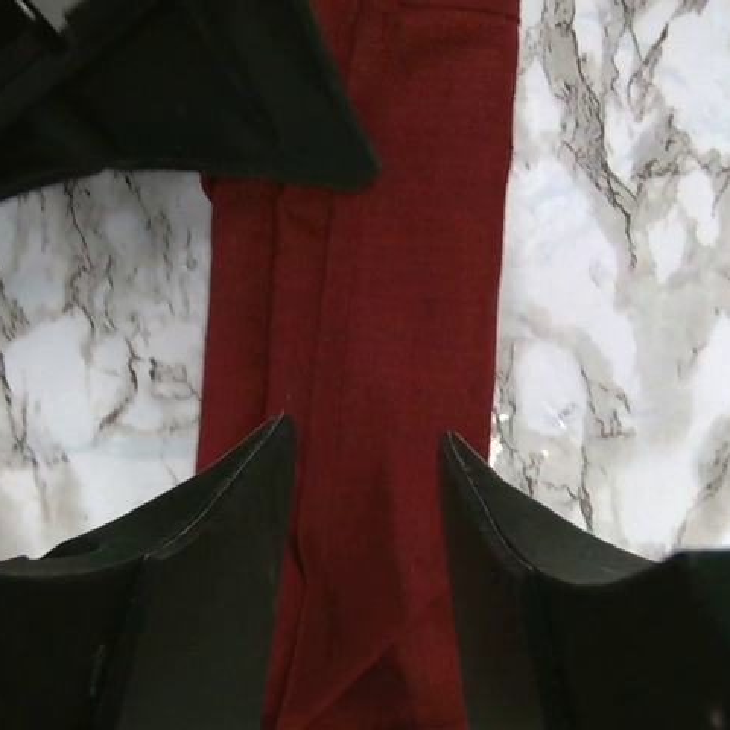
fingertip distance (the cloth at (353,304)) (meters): 0.056
